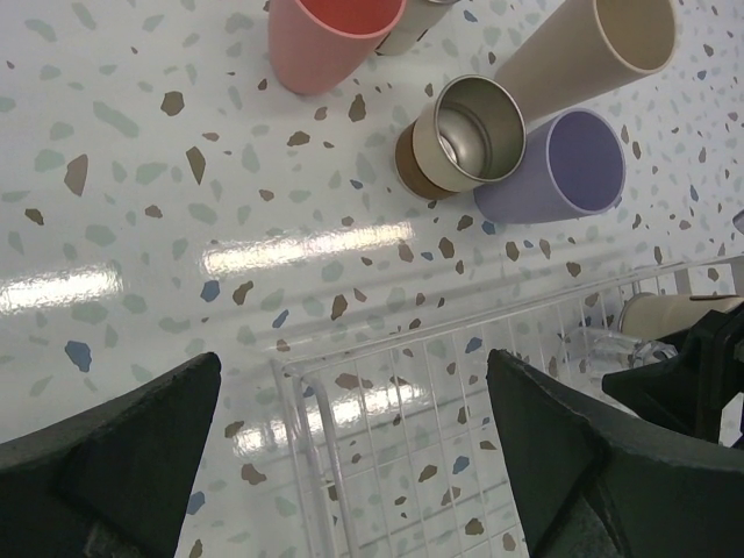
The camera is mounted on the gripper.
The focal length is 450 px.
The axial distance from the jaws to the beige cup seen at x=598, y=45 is 25cm.
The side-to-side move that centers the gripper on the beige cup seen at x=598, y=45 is 16cm right.
